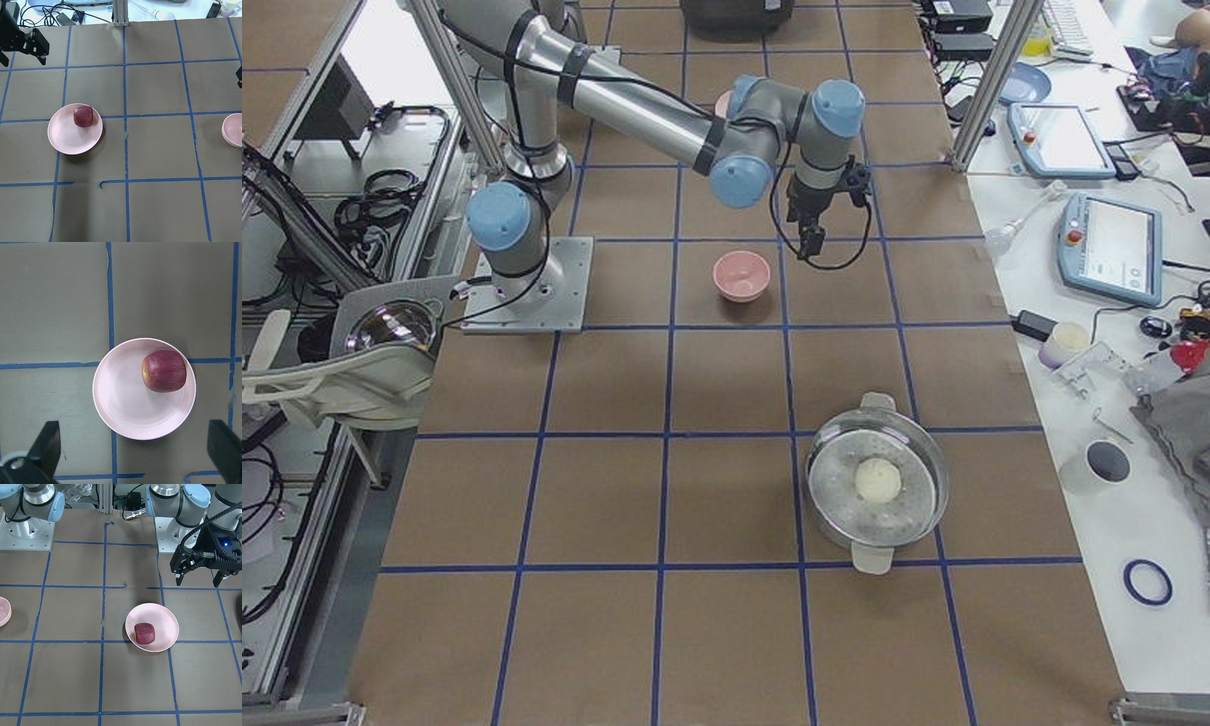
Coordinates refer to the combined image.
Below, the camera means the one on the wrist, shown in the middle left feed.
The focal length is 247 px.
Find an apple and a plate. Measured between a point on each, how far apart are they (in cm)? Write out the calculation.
Apple: at (164, 372), depth ≈ 41.2 cm
Plate: at (117, 405), depth ≈ 49.3 cm
Offset in the image plane ≈ 10.4 cm
Depth offset = 49.3 − 41.2 = 8.1 cm
Distance = √(offset in the image plane² + depth offset²) = √(10.4² + 8.1²) = 13.2 cm
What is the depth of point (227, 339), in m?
0.488
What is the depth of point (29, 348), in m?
0.487
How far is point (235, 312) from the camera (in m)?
0.482
